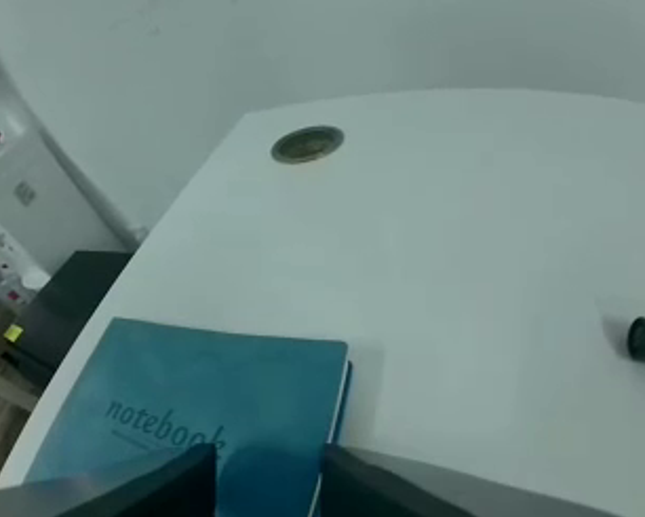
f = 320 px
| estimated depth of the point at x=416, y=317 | 15.1 centimetres |
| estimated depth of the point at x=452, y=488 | 6.7 centimetres |
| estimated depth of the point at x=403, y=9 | 42.5 centimetres |
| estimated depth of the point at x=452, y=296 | 15.6 centimetres |
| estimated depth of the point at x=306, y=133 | 30.9 centimetres |
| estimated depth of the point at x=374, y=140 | 27.5 centimetres |
